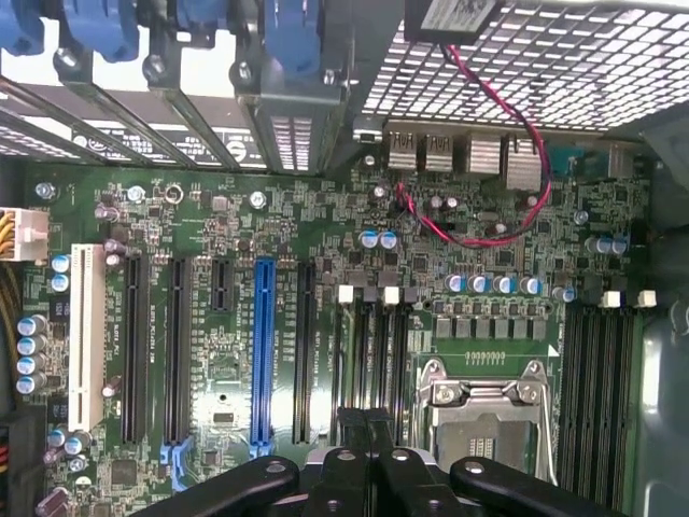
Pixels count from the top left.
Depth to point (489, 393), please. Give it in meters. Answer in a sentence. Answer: The depth of point (489, 393) is 0.222 meters.
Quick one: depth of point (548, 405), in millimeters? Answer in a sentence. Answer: Point (548, 405) lies at roughly 231 millimeters from the camera.
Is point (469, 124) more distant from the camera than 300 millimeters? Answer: No
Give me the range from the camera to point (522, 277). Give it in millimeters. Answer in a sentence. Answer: The z-distance from the camera to point (522, 277) is 228 millimeters.
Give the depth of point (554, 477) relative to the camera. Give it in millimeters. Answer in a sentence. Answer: From the lens, point (554, 477) is about 230 millimeters away.
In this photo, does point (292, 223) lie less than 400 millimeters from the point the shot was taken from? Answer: Yes
